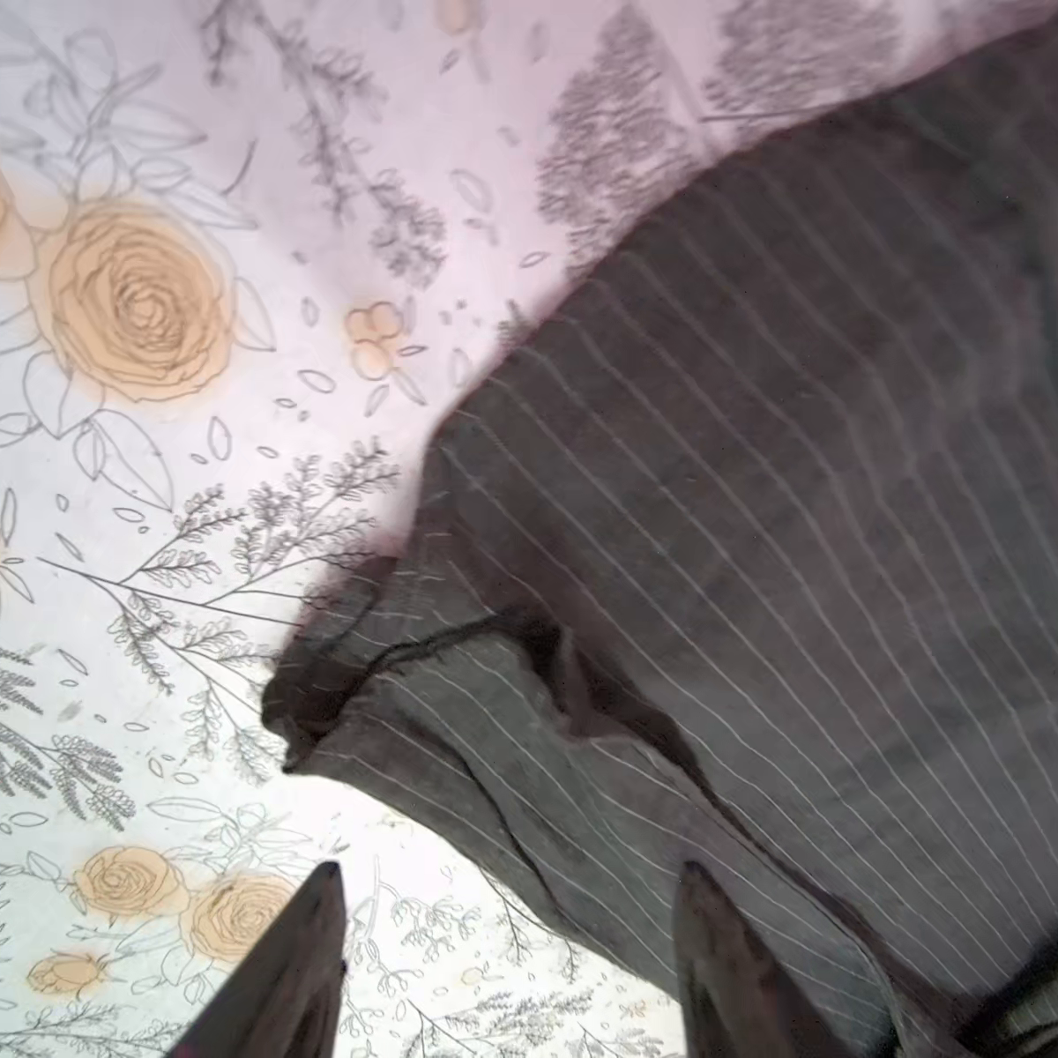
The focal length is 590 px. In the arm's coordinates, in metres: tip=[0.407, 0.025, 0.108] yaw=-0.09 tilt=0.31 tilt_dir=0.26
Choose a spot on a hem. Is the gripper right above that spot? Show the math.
Hem: pixel (388, 661)
Spot straight below the gripper: (431, 660)
Offset right in the picture ≈ -0.011 m
Offset up in the picture ≈ -0.002 m
Picture right, in the arm's axes = (cos(yaw), sin(yaw)) = (cos(-0.09), sin(-0.09)) = (0.996, -0.090)
Picture up, in the arm's axes = (-sin(yaw), cos(yaw)) = (0.090, 0.996)
Move = offset right × picture right + offset up × picture up = -0.011 × (0.996, -0.090) + (-0.002) × (0.090, 0.996) = (-0.011, -0.001) m
New position = tip + move = (0.407, 0.025) + (-0.011, -0.001) = (0.396, 0.024) m
Length of the move = √((-0.011)² + (-0.001)²) = 0.011 m
Lined up (within 0.02 m)? 0.011 < 0.02, so yes
